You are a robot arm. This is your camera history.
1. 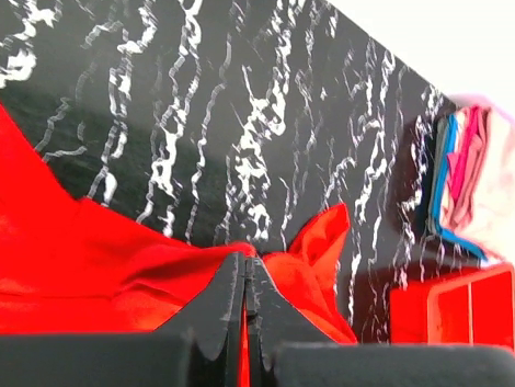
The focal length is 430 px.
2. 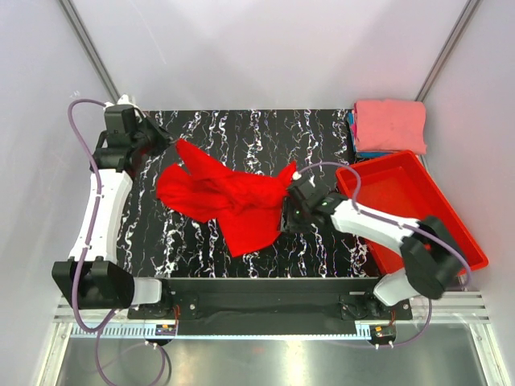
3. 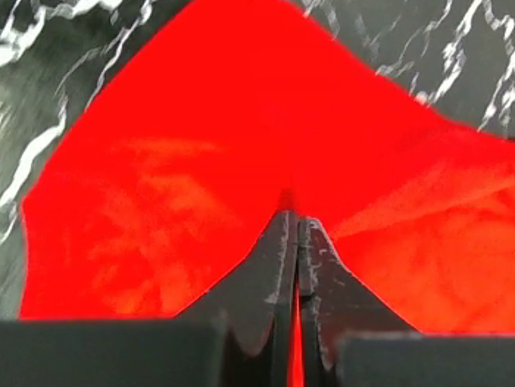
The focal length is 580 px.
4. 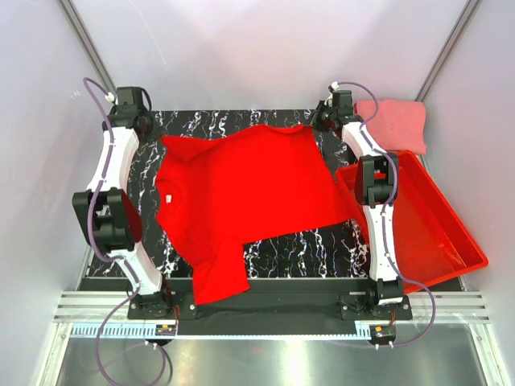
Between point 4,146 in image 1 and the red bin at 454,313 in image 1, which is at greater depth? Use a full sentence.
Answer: Between point 4,146 in image 1 and the red bin at 454,313 in image 1, the greater distance from the camera belongs to the red bin at 454,313 in image 1.
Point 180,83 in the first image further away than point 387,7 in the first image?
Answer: No.
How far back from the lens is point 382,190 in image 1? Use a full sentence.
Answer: Looking through the camera, point 382,190 in image 1 is about 66.2 centimeters away.
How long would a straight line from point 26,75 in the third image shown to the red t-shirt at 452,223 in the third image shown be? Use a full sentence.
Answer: The distance of point 26,75 in the third image shown from the red t-shirt at 452,223 in the third image shown is about 28.0 centimeters.
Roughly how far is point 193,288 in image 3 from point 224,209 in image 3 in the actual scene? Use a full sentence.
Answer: From point 193,288 in image 3 to point 224,209 in image 3 it is 4.9 centimeters.
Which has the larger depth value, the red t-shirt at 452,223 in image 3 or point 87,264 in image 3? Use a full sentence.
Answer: Between the red t-shirt at 452,223 in image 3 and point 87,264 in image 3, the object deeper in the scene is the red t-shirt at 452,223 in image 3.
